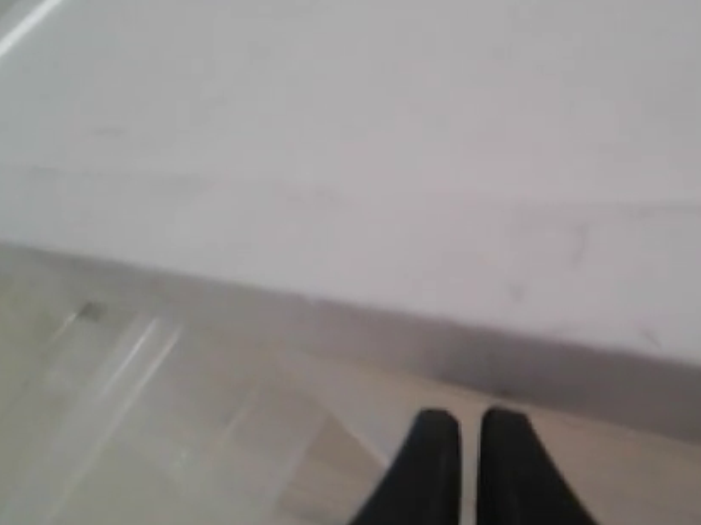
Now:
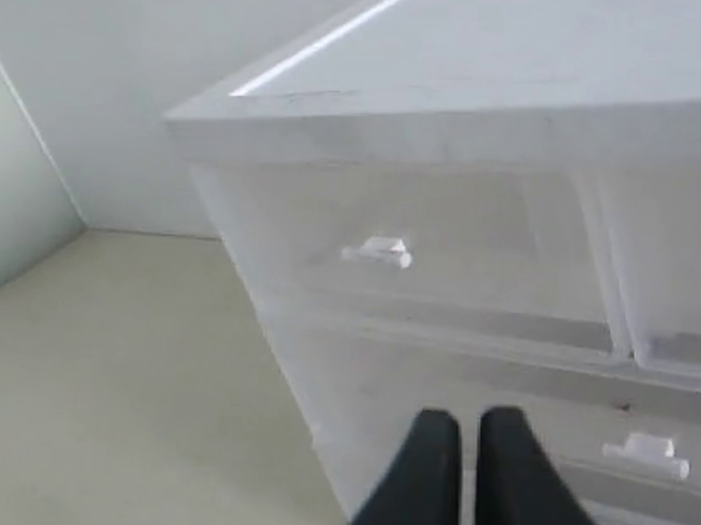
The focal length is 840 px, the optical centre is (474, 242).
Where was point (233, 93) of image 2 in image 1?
out of view
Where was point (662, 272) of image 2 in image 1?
hidden
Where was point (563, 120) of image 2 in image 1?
[167, 287]
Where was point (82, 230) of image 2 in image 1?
hidden
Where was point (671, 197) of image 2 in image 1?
[367, 378]
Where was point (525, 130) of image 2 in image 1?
[133, 290]
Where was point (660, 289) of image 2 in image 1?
hidden
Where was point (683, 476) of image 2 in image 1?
out of view
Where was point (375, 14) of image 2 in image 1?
out of view
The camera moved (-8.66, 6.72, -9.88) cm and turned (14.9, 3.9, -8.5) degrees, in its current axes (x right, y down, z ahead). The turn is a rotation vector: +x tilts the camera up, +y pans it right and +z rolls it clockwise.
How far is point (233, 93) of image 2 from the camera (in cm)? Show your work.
Match in image 1: out of view, so can't triangulate
Estimated depth ≈ 33.2 cm
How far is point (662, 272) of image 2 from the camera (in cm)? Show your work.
Match in image 1: hidden, so can't triangulate
Estimated depth ≈ 24.8 cm
